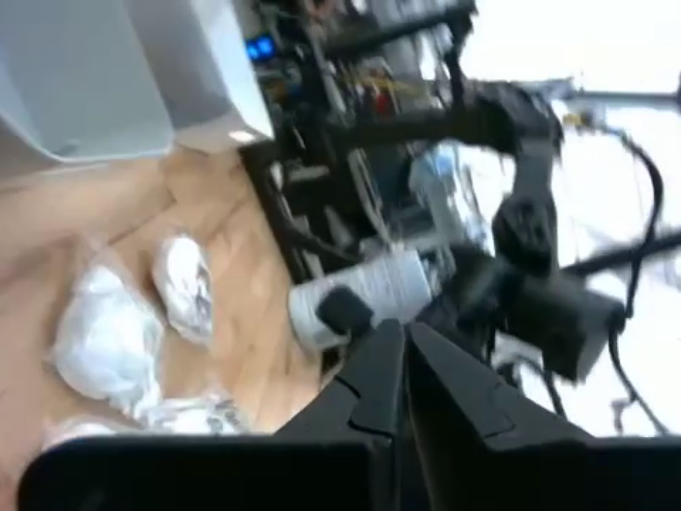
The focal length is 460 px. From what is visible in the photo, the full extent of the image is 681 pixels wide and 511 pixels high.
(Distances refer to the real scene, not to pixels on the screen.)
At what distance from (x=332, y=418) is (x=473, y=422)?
1.9 cm

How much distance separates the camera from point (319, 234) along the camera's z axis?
1.157 meters

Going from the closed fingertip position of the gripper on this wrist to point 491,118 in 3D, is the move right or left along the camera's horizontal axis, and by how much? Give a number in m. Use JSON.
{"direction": "right", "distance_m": 0.176}

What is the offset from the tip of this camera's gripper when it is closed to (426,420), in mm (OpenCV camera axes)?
(0, 11, -24)

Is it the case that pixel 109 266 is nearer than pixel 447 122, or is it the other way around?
pixel 109 266

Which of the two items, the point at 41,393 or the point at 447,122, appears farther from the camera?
the point at 447,122

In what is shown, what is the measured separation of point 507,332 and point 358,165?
34.17 inches

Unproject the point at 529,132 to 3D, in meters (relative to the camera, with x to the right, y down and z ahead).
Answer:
(0.222, -0.144, 0.528)

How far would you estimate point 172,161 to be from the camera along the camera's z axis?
0.520m

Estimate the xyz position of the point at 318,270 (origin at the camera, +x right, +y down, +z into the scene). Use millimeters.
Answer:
(-41, 29, 896)

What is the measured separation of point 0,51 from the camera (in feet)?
1.060

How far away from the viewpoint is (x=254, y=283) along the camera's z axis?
0.640 meters

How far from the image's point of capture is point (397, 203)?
145.8 cm

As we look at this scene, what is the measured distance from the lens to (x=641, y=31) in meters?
2.573

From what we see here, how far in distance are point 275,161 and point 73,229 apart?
49.3 centimetres

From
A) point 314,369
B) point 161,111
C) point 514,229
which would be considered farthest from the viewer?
point 314,369

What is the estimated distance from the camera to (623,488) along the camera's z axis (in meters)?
0.035

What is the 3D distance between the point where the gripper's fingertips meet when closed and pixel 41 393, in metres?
0.169

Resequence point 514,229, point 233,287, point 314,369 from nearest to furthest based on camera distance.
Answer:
point 514,229
point 233,287
point 314,369

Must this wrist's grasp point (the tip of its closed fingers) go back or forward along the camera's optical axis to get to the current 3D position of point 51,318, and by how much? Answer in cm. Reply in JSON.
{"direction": "forward", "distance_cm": 10.1}

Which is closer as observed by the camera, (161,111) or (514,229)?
(161,111)

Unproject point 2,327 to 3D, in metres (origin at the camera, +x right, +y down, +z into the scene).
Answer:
(-0.134, 0.028, 0.187)

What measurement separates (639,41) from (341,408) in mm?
3329

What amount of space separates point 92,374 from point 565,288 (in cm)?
31.3

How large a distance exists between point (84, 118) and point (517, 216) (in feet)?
1.139

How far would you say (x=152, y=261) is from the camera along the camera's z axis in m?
0.409

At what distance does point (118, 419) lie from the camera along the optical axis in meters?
0.229
